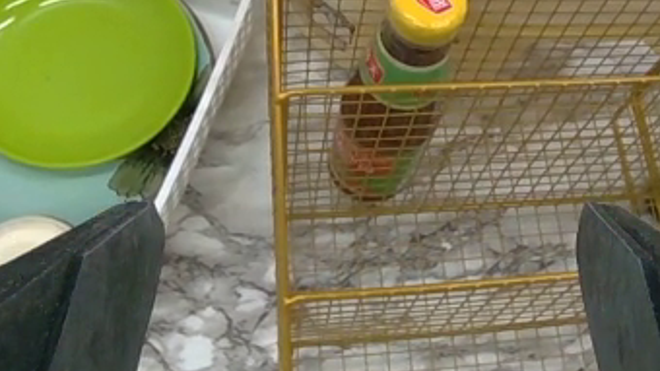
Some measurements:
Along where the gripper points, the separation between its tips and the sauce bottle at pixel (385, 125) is 16.1 cm.
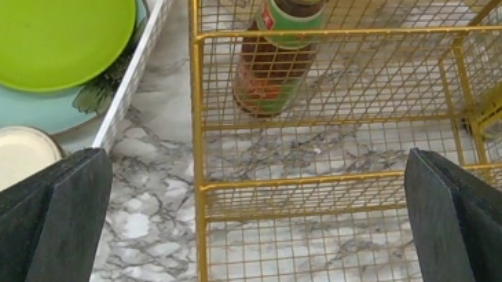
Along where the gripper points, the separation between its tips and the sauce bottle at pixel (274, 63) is 15.4 cm.
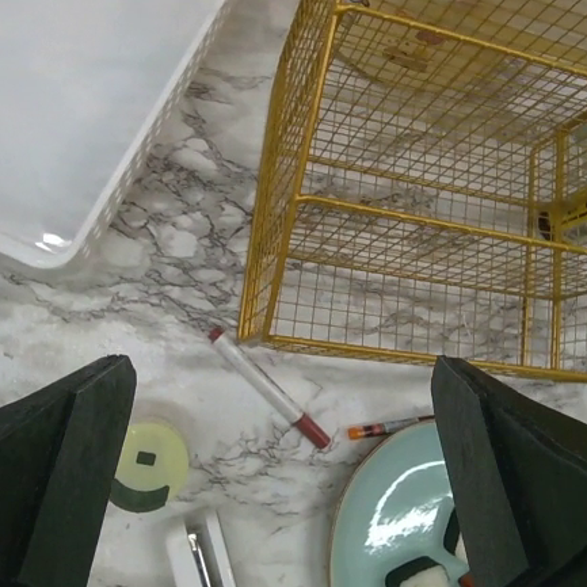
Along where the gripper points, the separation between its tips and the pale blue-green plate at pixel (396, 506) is 6.5 cm.
